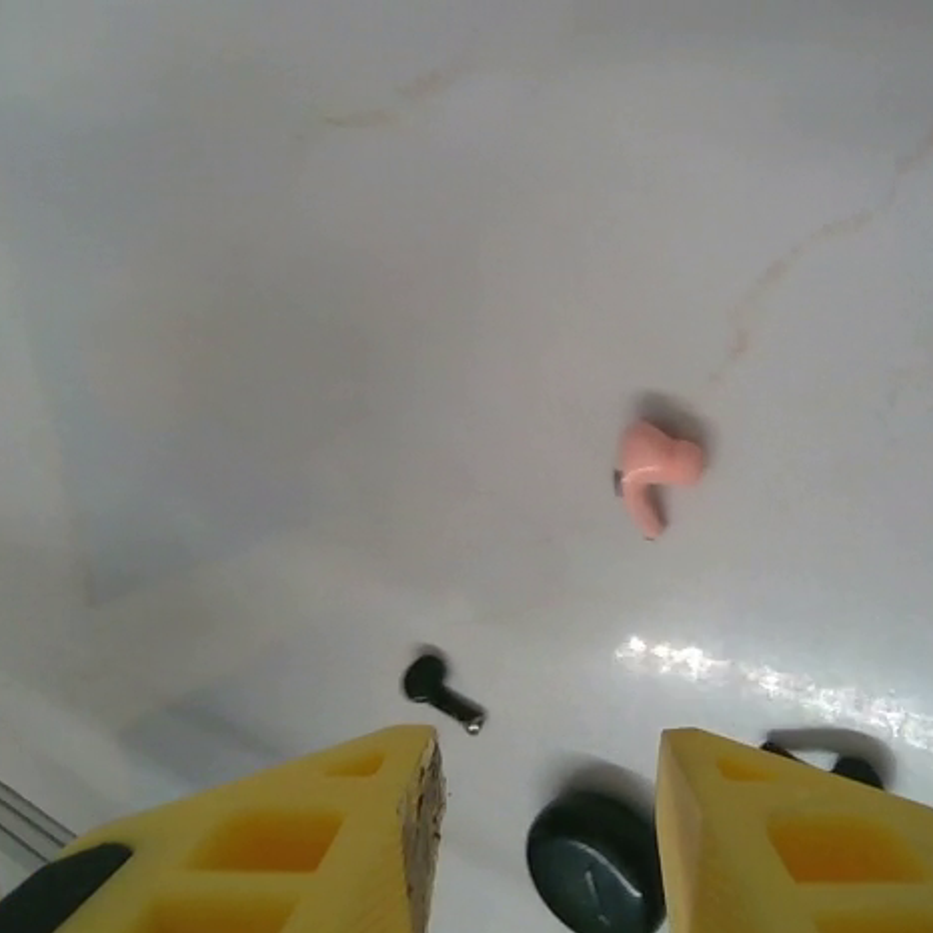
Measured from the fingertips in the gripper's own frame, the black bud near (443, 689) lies 0.04 m left, 0.12 m down and 0.15 m forward.
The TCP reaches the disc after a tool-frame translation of 0.02 m right, 0.14 m down and 0.09 m forward.
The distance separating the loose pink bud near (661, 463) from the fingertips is 0.11 m.
